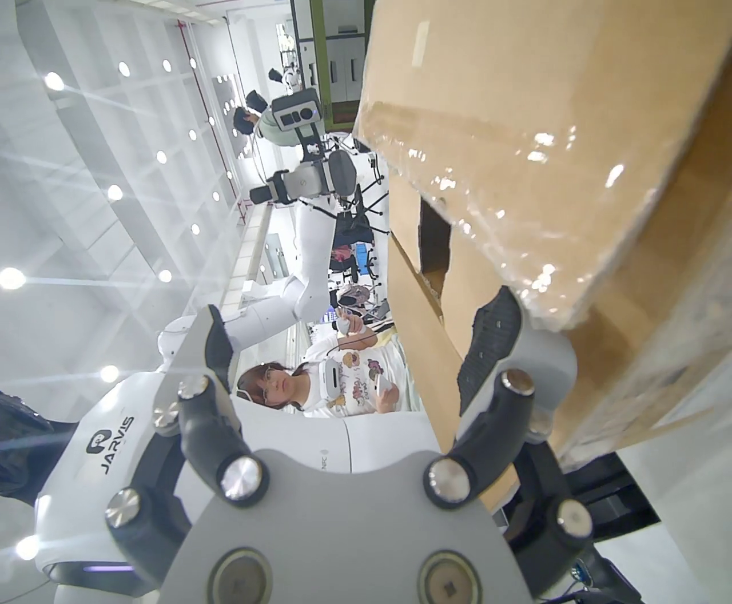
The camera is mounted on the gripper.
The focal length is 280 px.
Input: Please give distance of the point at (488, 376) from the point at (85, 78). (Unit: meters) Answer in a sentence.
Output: The estimated distance from the point at (85, 78) to the point at (488, 376) is 5.73 m.
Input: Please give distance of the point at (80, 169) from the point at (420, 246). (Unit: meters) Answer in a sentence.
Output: The estimated distance from the point at (420, 246) to the point at (80, 169) is 5.08 m.
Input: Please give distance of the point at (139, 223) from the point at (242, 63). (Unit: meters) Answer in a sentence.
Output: The estimated distance from the point at (242, 63) to the point at (139, 223) is 3.66 m.
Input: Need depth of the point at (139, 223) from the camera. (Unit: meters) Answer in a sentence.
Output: The camera sees the point at (139, 223) at a depth of 4.17 m.
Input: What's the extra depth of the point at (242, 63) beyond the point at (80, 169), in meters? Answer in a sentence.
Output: With the point at (80, 169) set to zero depth, the point at (242, 63) sits at 1.70 m.
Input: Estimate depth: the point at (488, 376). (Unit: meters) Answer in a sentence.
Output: Measured from the camera, the point at (488, 376) is 0.08 m away.
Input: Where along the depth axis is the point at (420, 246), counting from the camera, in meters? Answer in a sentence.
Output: Along the camera's viewing axis, the point at (420, 246) is 0.26 m out.
